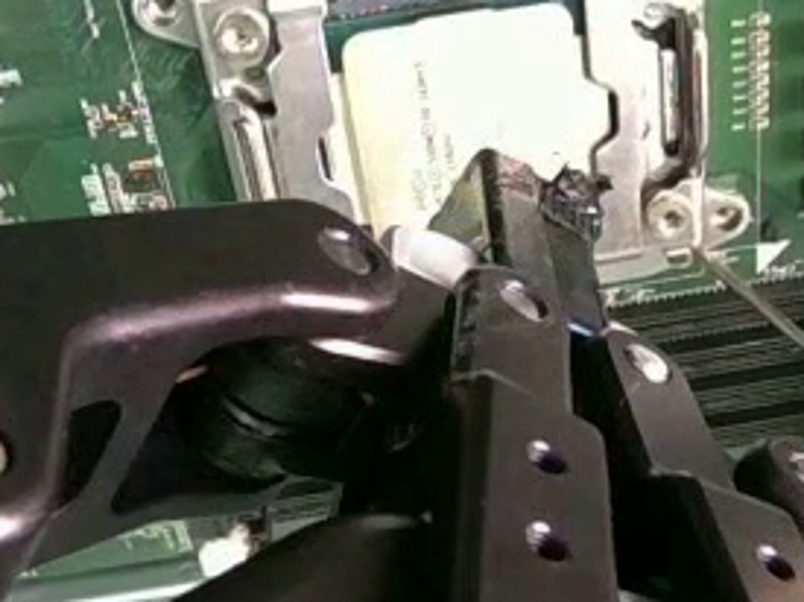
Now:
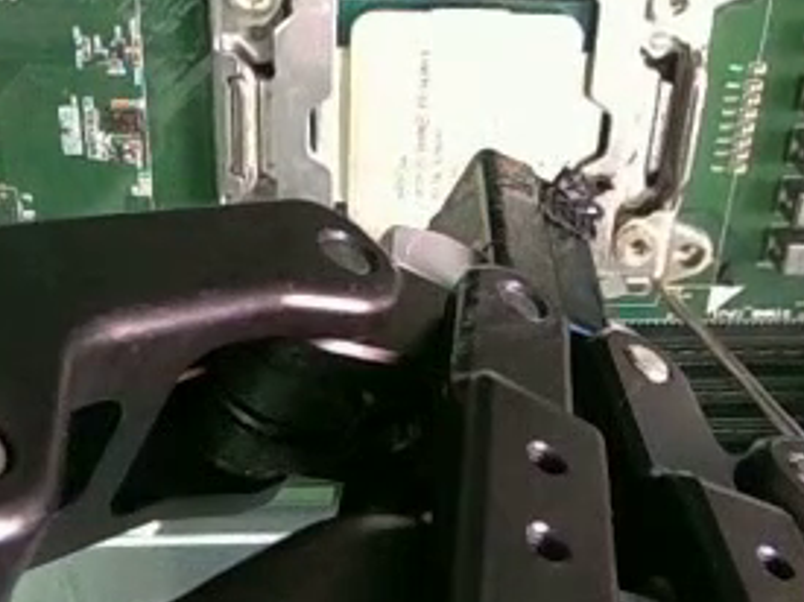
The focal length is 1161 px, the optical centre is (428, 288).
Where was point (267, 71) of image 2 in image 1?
[269, 109]
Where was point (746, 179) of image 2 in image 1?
[771, 132]
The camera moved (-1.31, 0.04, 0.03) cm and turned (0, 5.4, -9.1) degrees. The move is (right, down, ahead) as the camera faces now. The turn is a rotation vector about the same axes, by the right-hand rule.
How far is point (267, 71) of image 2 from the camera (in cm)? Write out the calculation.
Match in image 1: (269, 109)
Lens distortion: small
Without the rotation = (269, 109) rotated by (0, -5.4, 9.1) degrees = (187, 74)
Disparity in x = 187 - 267 = -80 px
Pixels from centre = 187 - 428 = -241 px
Depth = (focal length * move right - pixels from centre * move ahead) / disparity = (1161 * (-1.31) - (-241) * 0.03) / (-80) = (-1520.91 - (-7.23)) / (-80) = -1513.68 / (-80) = 18.9 cm
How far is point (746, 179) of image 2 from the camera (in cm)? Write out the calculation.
Match in image 1: (771, 132)
Lens distortion: small
Without the rotation = (771, 132) rotated by (0, -5.4, 9.1) degrees = (675, 182)
Disparity in x = 675 - 746 = -71 px
Pixels from centre = 675 - 428 = 247 px
Depth = (focal length * move right - pixels from centre * move ahead) / disparity = (1161 * (-1.31) - 247 * 0.03) / (-71) = (-1520.91 - 7.41) / (-71) = -1528.32 / (-71) = 21.5 cm
